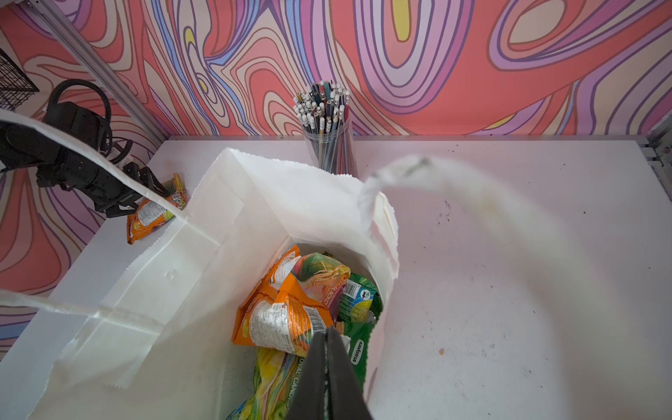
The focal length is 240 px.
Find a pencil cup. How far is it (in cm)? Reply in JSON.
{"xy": [330, 147], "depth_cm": 39.9}
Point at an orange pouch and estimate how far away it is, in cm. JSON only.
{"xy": [278, 318], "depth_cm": 24.4}
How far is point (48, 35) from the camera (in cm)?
53.4
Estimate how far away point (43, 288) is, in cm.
55.9
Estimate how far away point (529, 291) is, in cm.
32.9
